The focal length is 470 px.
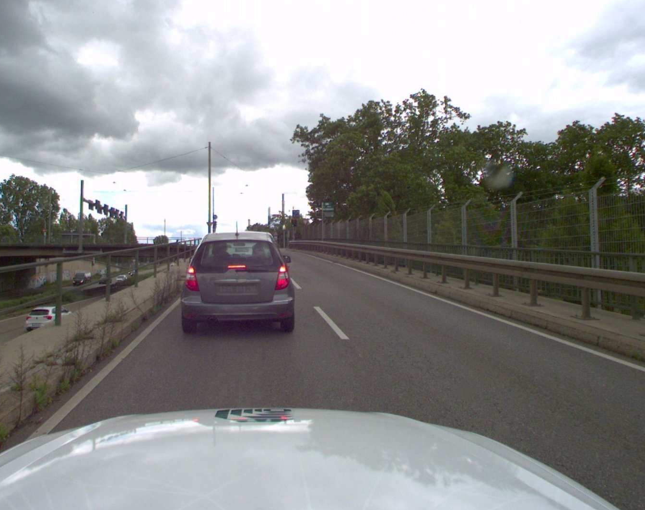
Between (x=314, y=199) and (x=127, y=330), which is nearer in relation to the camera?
(x=127, y=330)

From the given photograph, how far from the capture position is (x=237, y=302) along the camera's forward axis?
676 centimetres

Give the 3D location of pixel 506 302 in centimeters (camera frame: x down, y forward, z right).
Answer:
(88, 963, 339)

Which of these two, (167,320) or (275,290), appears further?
(167,320)

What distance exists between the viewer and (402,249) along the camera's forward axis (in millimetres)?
16325

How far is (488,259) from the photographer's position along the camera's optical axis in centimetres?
1085

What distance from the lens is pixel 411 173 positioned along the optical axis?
38.1 meters

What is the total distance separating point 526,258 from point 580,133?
64471mm

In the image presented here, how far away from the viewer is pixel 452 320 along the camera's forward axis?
8449 millimetres

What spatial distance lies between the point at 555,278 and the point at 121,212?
72524mm

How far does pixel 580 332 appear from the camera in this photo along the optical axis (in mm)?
7310

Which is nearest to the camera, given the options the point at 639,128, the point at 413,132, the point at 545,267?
the point at 545,267

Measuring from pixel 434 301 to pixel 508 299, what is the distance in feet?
4.79

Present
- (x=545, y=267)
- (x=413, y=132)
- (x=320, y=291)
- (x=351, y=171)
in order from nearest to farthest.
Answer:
(x=545, y=267)
(x=320, y=291)
(x=351, y=171)
(x=413, y=132)

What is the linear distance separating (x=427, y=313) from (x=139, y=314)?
523cm

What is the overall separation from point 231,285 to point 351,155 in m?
31.2

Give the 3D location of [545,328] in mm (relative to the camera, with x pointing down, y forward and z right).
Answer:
(1111, 7956, 3350)

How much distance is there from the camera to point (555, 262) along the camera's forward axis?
32.9 feet

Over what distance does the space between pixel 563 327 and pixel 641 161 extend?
204ft

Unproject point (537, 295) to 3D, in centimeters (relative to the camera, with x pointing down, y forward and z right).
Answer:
(80, 1052, 432)

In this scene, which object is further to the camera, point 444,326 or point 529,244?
point 529,244

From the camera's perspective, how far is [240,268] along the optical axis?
6761mm

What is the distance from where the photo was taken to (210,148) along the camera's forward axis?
50.7 m
